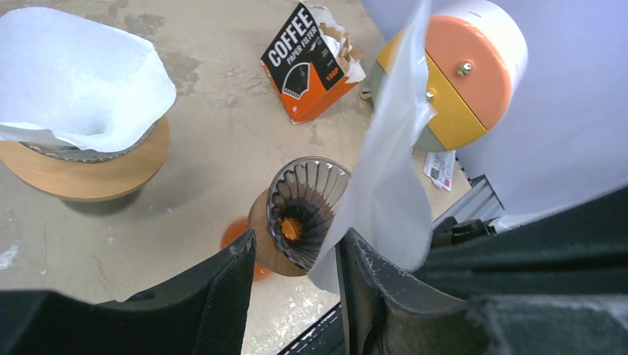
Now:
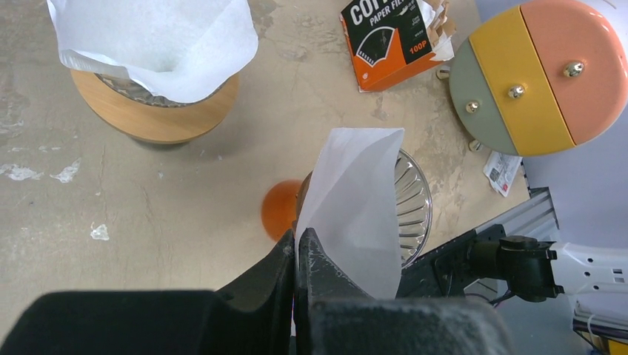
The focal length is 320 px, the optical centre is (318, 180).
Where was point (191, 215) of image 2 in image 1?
[149, 272]
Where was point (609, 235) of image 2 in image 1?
[544, 203]
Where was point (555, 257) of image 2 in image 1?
[494, 231]
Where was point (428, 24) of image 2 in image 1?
[336, 54]
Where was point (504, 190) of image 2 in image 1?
[447, 185]
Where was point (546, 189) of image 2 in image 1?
[484, 177]
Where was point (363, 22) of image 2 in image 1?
[282, 63]
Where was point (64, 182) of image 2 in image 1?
[3, 268]
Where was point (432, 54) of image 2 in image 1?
[346, 77]
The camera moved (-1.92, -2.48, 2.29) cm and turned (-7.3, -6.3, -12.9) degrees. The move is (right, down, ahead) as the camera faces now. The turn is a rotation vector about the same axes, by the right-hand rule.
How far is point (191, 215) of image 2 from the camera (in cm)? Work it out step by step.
Match in image 1: (149, 272)
Lens distortion: small
Corrected for the turn = (149, 272) rotated by (7.3, 6.3, 12.9) degrees = (184, 193)
Disparity in y = 193 - 215 = -22 px
Pixels from centre = 193 - 180 = 13 px
Depth = (focal length * move down - pixels from centre * move ahead) / disparity = (320 * (-2.48) - 13 * 2.29) / (-22) = (-793.6 - 29.77) / (-22) = -823.37 / (-22) = 37.4 cm
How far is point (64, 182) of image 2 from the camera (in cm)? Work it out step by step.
Match in image 1: (3, 268)
Lens distortion: small
Corrected for the turn = (3, 268) rotated by (7.3, 6.3, 12.9) degrees = (63, 159)
Disparity in y = 159 - 182 = -23 px
Pixels from centre = 159 - 180 = -21 px
Depth = (focal length * move down - pixels from centre * move ahead) / disparity = (320 * (-2.48) - (-21) * 2.29) / (-23) = (-793.6 - (-48.09)) / (-23) = -745.51 / (-23) = 32.4 cm
